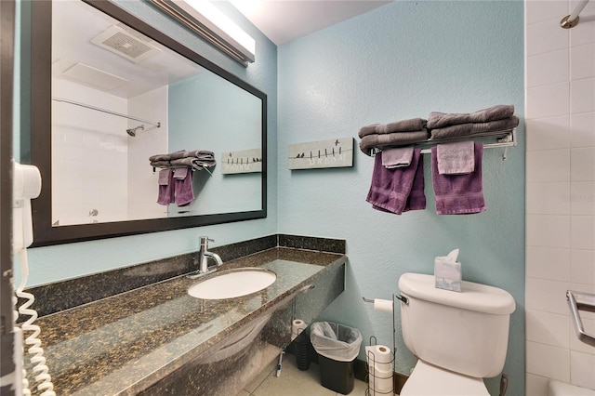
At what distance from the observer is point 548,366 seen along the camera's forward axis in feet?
3.59

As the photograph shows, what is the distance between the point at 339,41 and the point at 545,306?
1.80 m

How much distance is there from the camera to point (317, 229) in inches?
65.5

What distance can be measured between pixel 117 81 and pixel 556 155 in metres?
1.87

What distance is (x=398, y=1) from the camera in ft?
4.66

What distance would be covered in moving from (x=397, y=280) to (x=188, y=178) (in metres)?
1.27

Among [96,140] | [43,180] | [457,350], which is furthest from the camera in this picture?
[457,350]

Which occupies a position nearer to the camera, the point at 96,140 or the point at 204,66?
the point at 96,140

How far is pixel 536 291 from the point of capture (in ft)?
3.67

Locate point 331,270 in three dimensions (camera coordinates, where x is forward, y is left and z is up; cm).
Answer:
(136, -19, -40)

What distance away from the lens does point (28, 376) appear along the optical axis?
0.49 metres

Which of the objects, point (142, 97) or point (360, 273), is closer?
point (142, 97)

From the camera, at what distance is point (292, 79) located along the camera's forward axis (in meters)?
1.77

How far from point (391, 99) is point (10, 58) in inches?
60.3

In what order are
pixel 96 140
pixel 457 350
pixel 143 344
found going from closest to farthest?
1. pixel 143 344
2. pixel 96 140
3. pixel 457 350

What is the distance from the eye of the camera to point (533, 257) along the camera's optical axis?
112cm

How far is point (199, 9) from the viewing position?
1.14 meters

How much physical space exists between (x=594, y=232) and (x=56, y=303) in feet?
6.62

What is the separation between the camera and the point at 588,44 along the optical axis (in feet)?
3.39

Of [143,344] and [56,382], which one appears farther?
[143,344]

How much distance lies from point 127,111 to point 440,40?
1.58m

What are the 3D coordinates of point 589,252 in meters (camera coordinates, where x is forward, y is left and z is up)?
(1.03, -1.23, -0.23)

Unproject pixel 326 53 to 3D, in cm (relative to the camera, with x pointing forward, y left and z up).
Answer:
(164, -20, 97)
